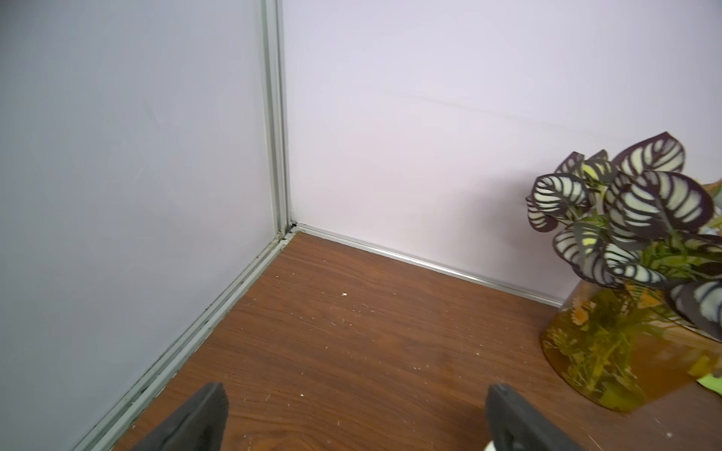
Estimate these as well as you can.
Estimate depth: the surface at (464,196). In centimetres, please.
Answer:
48.5 cm
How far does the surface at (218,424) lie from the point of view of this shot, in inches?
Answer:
3.4 in
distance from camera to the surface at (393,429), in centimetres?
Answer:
31.1 cm
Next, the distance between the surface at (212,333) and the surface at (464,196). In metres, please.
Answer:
0.481 m
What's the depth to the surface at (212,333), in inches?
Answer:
14.8 in
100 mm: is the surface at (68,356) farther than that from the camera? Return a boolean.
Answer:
true
